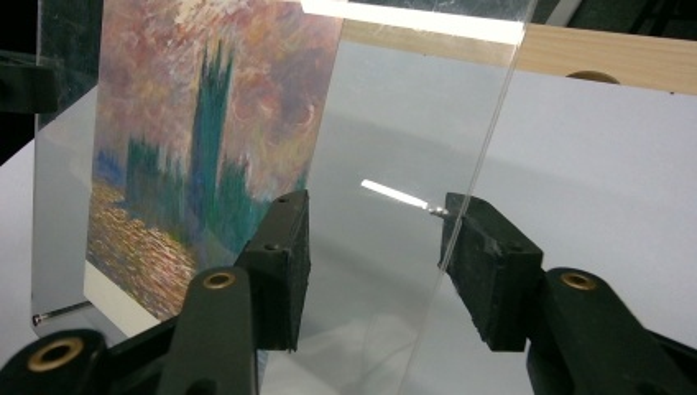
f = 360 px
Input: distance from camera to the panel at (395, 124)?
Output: 10.3 centimetres
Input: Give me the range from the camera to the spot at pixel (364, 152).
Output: 11.2 centimetres
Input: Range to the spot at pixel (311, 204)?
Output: 12.9 centimetres
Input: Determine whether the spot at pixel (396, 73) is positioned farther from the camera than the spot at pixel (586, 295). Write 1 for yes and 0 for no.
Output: 1
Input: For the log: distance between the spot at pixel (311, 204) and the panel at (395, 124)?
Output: 4.4 centimetres
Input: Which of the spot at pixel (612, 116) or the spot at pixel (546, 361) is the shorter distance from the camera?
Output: The spot at pixel (546, 361)
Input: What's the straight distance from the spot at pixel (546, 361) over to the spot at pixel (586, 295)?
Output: 1.5 centimetres
